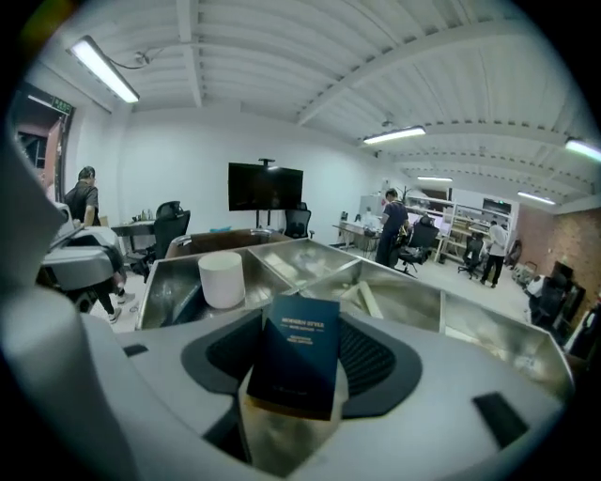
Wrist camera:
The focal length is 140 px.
Input: Give the pixel coordinates of a small dark blue box. Not visible? Then just say "NOT_FOUND".
Output: (x=299, y=362)
